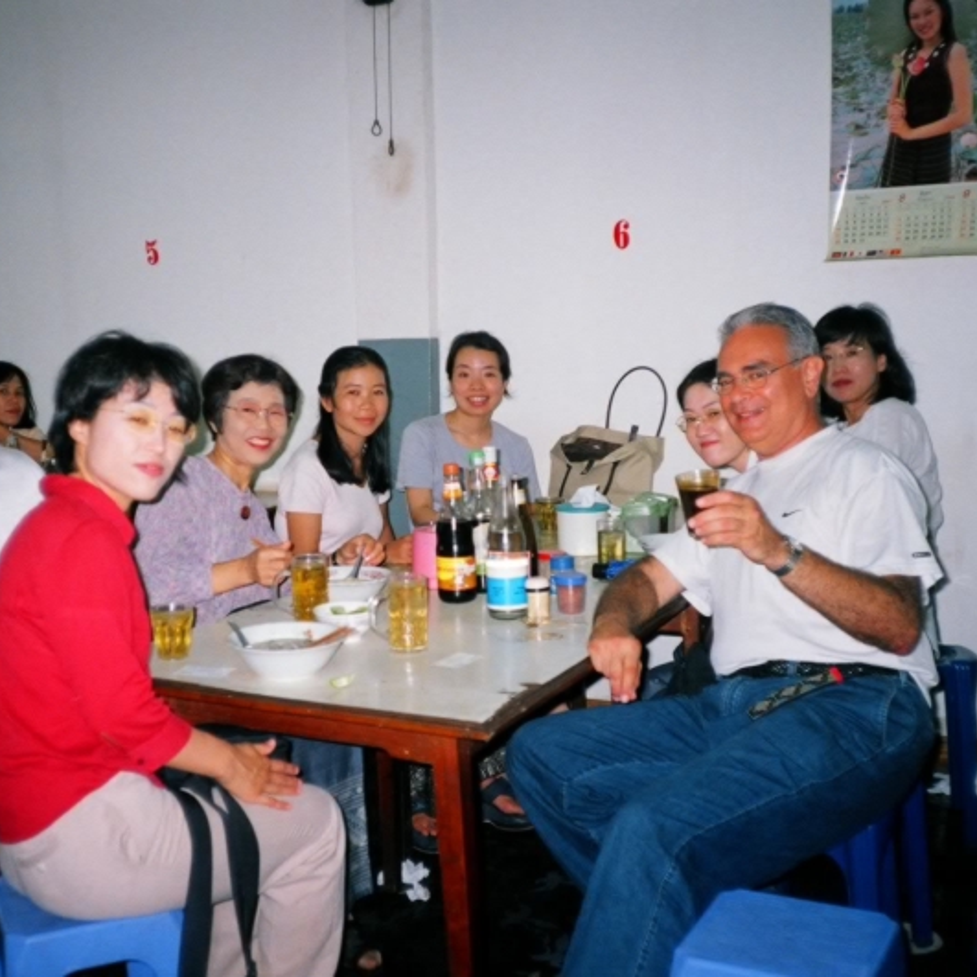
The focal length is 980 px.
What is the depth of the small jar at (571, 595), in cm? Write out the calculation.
Edges: (568, 570), (568, 615)
Actual span ≈ 11.0 cm
Apparent span = 615 - 570 = 45 px
Depth = focal length * actual span / apparent span = 980 * 11.0 / 45 = 239.6 cm
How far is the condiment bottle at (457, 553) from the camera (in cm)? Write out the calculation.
Edges: (454, 517), (458, 602)
Actual span ≈ 21.9 cm
Apparent span = sqrt((458 - 454)^2 + (602 - 517)^2) = 85 px
Depth = focal length * actual span / apparent span = 980 * 21.9 / 85 = 252.5 cm
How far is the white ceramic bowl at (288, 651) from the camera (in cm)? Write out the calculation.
Edges: (237, 644), (344, 637)
Actual span ≈ 21.1 cm
Apparent span = sqrt((344 - 237)^2 + (644 - 637)^2) = 107 px
Depth = focal length * actual span / apparent span = 980 * 21.1 / 107 = 193.3 cm
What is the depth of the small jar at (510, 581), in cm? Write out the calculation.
Edges: (507, 552), (507, 619)
Actual span ≈ 15.9 cm
Apparent span = 619 - 552 = 67 px
Depth = focal length * actual span / apparent span = 980 * 15.9 / 67 = 232.6 cm
